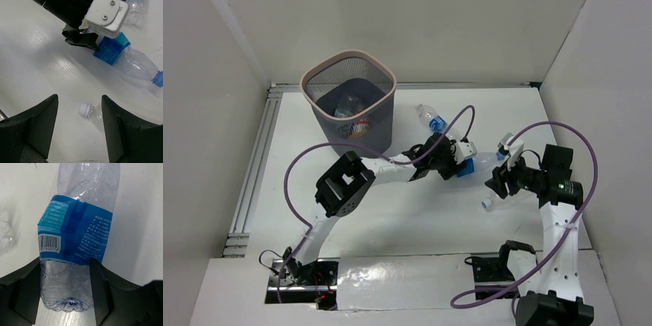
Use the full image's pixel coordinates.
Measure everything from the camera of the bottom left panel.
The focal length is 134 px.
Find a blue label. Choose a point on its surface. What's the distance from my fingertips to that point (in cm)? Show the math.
Where the fingertips would meet: at (67, 260), depth ≈ 14.9 cm
Blue label: at (76, 231), depth ≈ 12.4 cm
Ahead = object depth - fingertip depth = 12.4 - 14.9 = -2.5 cm
Right of the fingertips ≈ 0.9 cm
Down from the fingertips ≈ -3.0 cm
Straight-line distance = sqrt(ahead^2 + right^2 + down^2) = sqrt((-2.5)^2 + 0.9^2 + (-3.0)^2) = 4.0 cm
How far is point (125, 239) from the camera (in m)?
0.165
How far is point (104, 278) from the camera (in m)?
0.085
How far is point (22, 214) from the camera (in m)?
0.191
